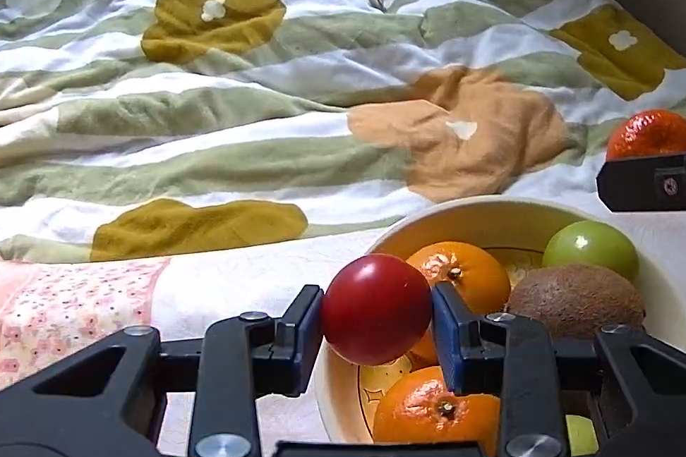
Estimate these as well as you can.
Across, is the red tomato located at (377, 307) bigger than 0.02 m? yes
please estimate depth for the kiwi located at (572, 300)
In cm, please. 20.8 cm
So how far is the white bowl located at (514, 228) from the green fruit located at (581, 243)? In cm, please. 5.5 cm
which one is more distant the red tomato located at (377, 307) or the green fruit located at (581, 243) the green fruit
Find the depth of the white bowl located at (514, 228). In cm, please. 30.8 cm
